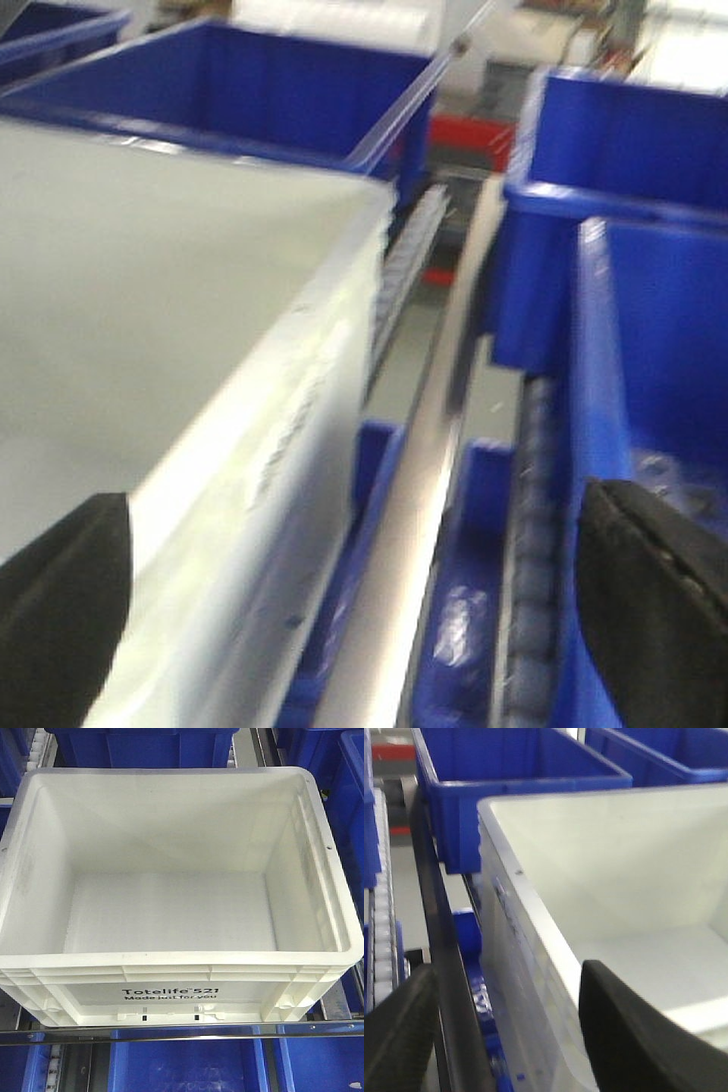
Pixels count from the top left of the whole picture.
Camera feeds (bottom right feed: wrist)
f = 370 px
[request] How much lateral travel brings the tool tip in line with the dark divider rail @ (440, 955)?
[reply] left 8.3 centimetres
[request] Would moving the gripper 73 centimetres in its pointing direction leave it still before the dark divider rail @ (440, 955)?
[reply] no
